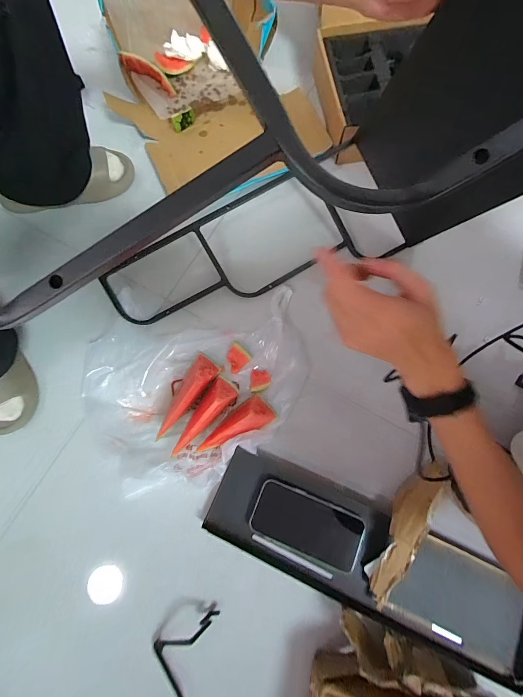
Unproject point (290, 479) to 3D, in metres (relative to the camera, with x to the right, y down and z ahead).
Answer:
(0.046, 0.206, 0.504)

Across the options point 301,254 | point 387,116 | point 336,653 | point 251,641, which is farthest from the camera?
point 301,254

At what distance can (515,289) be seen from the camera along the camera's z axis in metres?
0.592

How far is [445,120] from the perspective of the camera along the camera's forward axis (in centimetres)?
48.4

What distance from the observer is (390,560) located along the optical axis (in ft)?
1.476

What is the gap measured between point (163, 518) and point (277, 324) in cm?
58.3

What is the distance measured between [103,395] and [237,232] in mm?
400

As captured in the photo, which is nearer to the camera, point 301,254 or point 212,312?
point 212,312

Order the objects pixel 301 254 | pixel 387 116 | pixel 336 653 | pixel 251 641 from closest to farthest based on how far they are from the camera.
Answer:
pixel 251 641 → pixel 336 653 → pixel 387 116 → pixel 301 254

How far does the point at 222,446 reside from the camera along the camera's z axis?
0.491 m

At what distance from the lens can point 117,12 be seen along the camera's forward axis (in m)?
0.670

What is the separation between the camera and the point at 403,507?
485mm

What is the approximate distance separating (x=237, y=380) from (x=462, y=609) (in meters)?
0.498

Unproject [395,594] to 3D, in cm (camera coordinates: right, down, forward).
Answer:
(19.8, 36.3, 47.3)

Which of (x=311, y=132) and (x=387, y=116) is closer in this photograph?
(x=387, y=116)

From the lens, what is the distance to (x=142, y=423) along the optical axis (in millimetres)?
531

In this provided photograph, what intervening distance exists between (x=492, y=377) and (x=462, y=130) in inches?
15.59

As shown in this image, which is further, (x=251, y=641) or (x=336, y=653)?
(x=336, y=653)

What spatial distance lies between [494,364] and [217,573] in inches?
24.24

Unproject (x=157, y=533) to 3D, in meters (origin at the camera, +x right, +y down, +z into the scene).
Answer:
(-0.247, 0.439, 0.760)

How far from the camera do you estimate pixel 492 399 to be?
21.35 inches

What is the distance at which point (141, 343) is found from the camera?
1.826 feet

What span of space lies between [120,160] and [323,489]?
71.7 cm
